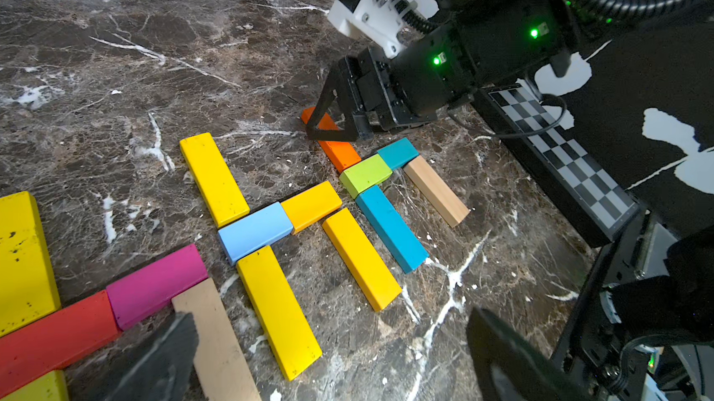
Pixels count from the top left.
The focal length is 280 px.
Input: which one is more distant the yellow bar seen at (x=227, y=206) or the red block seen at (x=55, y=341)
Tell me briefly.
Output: Farther: the yellow bar
